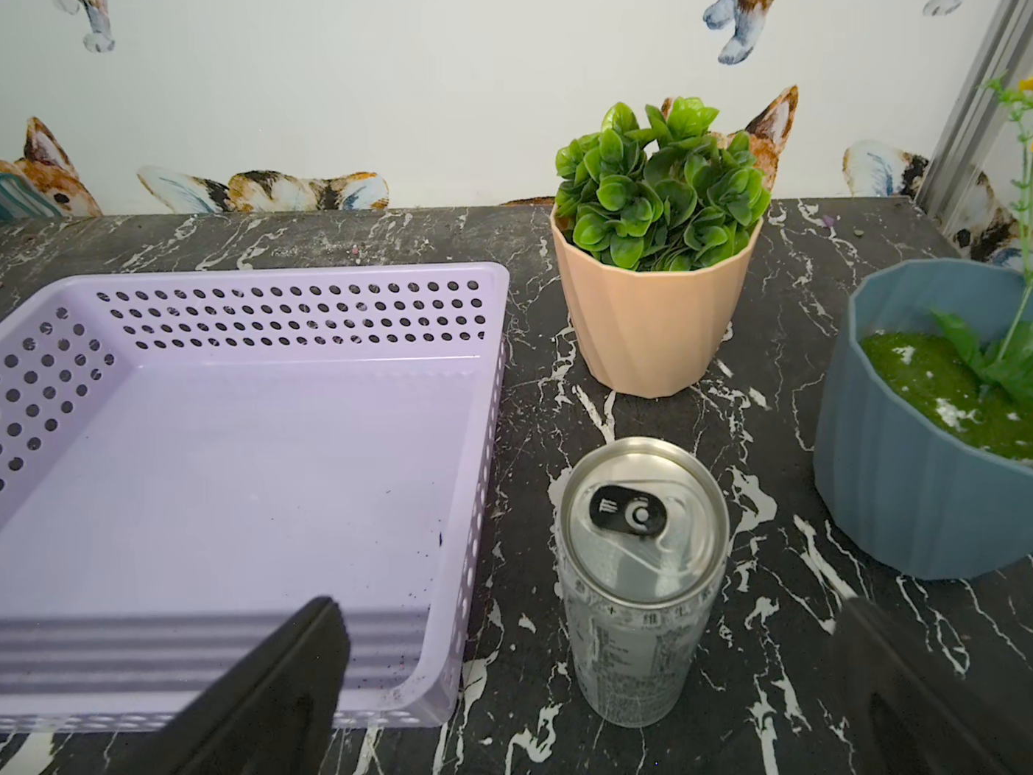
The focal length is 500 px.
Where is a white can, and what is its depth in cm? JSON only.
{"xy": [643, 512], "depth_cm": 16.0}
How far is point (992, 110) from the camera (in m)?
0.502
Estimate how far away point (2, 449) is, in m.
0.325
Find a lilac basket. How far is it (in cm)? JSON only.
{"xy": [230, 454], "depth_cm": 35.6}
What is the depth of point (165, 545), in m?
0.311
